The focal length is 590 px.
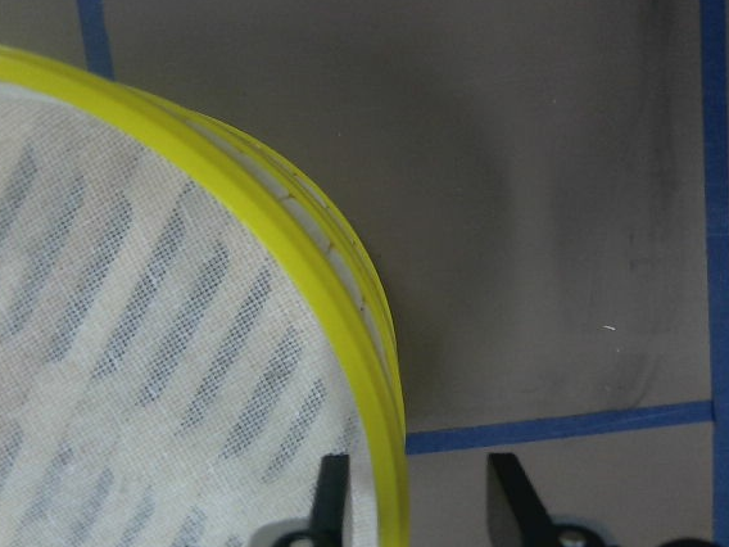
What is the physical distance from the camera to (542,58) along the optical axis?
9.04 inches

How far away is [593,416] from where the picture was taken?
25.5 cm

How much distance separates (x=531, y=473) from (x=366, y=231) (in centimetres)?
12.9

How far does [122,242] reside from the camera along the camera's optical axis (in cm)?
15.6

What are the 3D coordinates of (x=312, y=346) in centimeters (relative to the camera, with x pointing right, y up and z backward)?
(-1.4, -1.9, -15.7)

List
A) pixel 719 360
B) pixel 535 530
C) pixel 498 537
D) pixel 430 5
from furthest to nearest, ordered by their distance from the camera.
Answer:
pixel 719 360
pixel 430 5
pixel 498 537
pixel 535 530

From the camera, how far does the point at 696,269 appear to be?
0.243m

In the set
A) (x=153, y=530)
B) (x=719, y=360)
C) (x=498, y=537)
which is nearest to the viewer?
(x=498, y=537)

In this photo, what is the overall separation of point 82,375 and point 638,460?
22.5 centimetres

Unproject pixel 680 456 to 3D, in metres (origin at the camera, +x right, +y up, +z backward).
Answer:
(0.139, -0.080, -0.257)

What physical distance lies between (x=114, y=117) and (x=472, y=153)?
150 millimetres

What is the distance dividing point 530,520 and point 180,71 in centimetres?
20.2

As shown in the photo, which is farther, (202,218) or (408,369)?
(408,369)

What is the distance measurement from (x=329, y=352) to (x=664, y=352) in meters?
0.166

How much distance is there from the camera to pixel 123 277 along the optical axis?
15.8cm

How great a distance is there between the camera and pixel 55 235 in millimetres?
156

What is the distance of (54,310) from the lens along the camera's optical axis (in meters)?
0.159

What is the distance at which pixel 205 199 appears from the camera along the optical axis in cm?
15.1

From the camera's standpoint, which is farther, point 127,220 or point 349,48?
point 349,48

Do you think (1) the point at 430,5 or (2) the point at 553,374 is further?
(2) the point at 553,374

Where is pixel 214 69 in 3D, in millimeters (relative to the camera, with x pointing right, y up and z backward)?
(-59, 80, -233)

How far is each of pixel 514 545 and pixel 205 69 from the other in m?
0.198

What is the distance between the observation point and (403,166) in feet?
0.781
